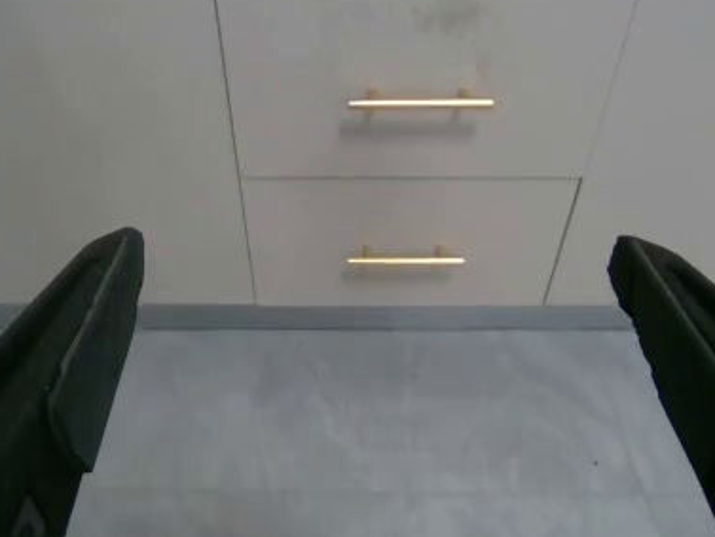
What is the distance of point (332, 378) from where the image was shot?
85.0cm

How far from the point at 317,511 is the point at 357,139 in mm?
427

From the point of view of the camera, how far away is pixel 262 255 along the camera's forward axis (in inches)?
29.82

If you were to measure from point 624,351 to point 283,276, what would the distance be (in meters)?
0.500

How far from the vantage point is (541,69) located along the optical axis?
0.606 metres

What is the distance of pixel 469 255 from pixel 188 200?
341mm

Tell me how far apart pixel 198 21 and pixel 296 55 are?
94mm

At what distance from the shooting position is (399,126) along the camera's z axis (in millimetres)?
642

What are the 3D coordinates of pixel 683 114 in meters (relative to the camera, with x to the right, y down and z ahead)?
(0.336, -0.158, 0.648)

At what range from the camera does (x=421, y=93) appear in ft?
2.026

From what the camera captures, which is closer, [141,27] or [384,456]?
[141,27]

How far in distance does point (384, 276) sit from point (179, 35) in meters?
0.373

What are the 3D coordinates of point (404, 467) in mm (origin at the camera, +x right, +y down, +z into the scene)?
(58, 244, 765)

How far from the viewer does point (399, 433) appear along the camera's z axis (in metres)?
0.797

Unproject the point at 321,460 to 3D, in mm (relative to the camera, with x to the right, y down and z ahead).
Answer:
(-45, 238, 770)

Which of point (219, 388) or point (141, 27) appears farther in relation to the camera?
point (219, 388)

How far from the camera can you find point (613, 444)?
0.788 metres

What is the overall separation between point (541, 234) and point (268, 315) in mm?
386

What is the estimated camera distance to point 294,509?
0.725 m

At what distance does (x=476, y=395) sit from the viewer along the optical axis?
32.96 inches
